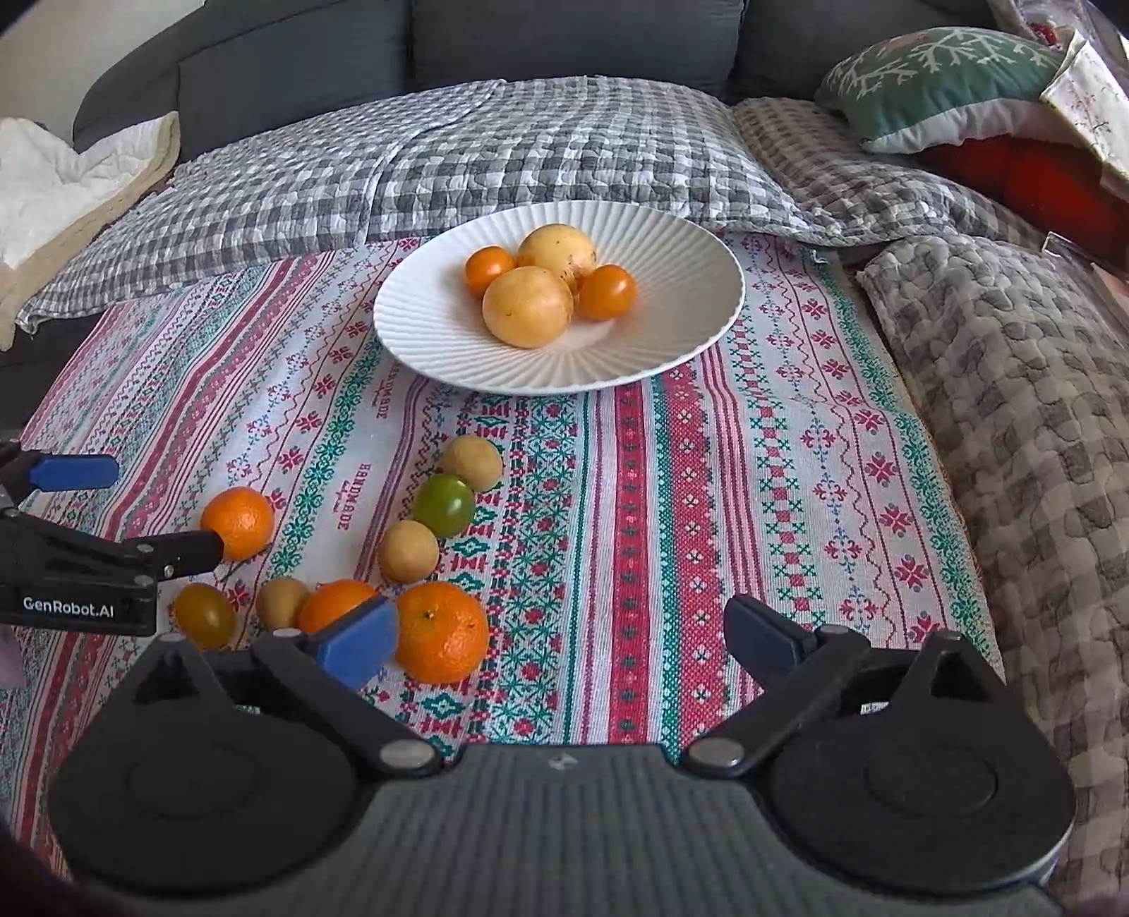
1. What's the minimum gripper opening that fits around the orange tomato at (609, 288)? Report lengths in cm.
about 3.3 centimeters
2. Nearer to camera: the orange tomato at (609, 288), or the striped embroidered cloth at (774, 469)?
the striped embroidered cloth
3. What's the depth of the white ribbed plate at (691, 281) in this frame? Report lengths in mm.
about 288 millimeters
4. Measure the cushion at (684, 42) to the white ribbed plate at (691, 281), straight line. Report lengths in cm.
about 64.1 centimeters
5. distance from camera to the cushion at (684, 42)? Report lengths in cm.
about 58.4 centimeters
